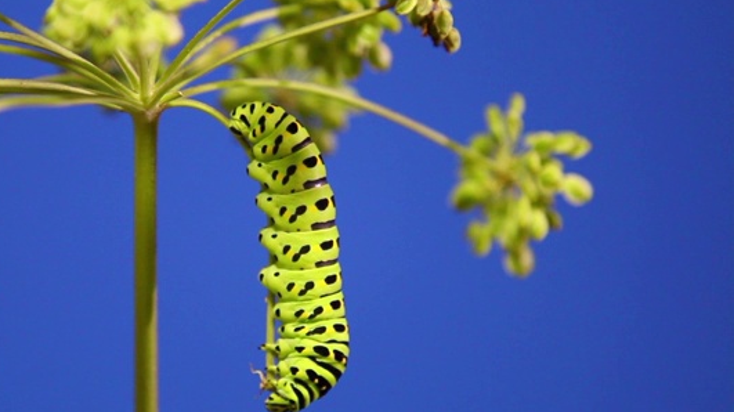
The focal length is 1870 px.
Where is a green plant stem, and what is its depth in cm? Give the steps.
Position in the image: (339, 97)
Edges: (187, 89), (466, 150)
Apparent span = √((466 - 187)² + (150 - 89)²) = 286 px
Actual span ≈ 3.5 cm
Distance = focal length · actual span / apparent span = 1870 · 3.5 / 286 = 22.9 cm
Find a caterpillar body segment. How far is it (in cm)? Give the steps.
Position in the image: (297, 257)
Edges: (275, 105), (311, 401)
Apparent span = √((311 - 275)² + (401 - 105)²) = 298 px
Actual span ≈ 4.1 cm
Distance = focal length · actual span / apparent span = 1870 · 4.1 / 298 = 25.7 cm
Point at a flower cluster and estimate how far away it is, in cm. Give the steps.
Position in the image: (517, 184)
Edges: (505, 267), (524, 100)
Apparent span = √((524 - 505)² + (267 - 100)²) = 168 px
Actual span ≈ 2.0 cm
Distance = focal length · actual span / apparent span = 1870 · 2.0 / 168 = 22.3 cm
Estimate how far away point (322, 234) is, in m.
0.254
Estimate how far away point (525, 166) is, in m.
0.222
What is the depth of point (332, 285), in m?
0.256
